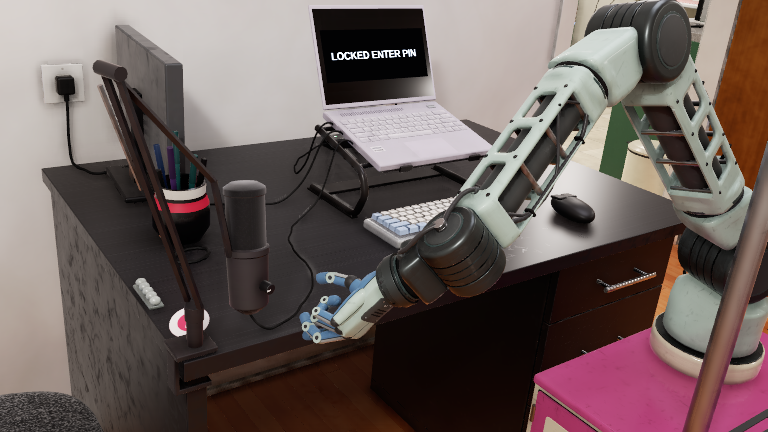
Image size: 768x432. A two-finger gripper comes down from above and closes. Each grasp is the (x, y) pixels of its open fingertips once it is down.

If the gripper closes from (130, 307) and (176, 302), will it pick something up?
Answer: Yes

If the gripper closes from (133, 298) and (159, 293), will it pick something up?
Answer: Yes

